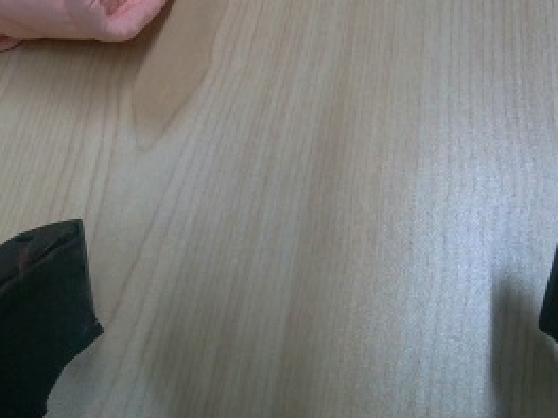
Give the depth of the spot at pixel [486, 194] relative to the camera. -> About 113 millimetres.
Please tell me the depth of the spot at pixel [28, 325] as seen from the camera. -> Its depth is about 71 millimetres.
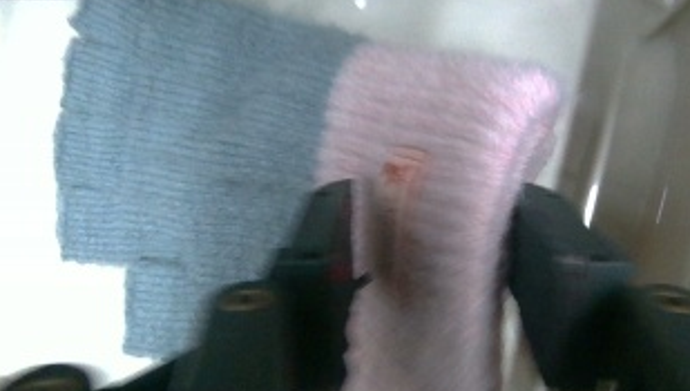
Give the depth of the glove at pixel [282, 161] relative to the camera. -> About 140 millimetres.
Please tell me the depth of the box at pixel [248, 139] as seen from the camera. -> Its depth is about 146 millimetres.
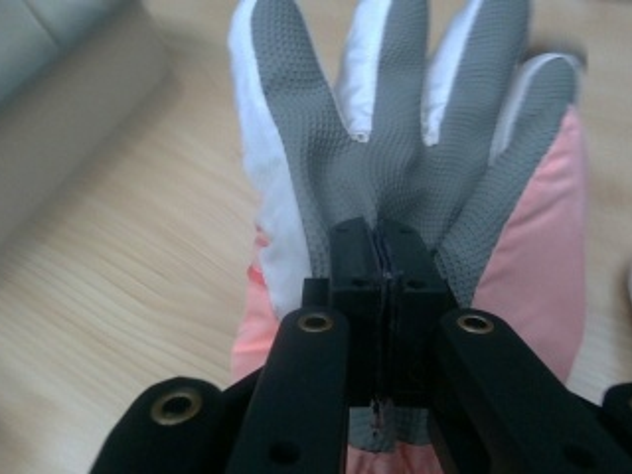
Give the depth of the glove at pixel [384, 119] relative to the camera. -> About 149 millimetres.
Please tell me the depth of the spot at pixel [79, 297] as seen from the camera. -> Its depth is about 259 millimetres.
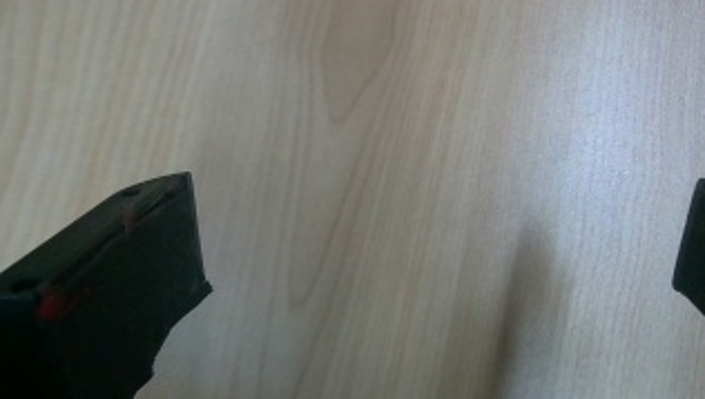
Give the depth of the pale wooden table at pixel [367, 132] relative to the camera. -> About 156 millimetres.
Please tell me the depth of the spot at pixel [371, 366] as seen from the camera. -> Its depth is about 146 millimetres.
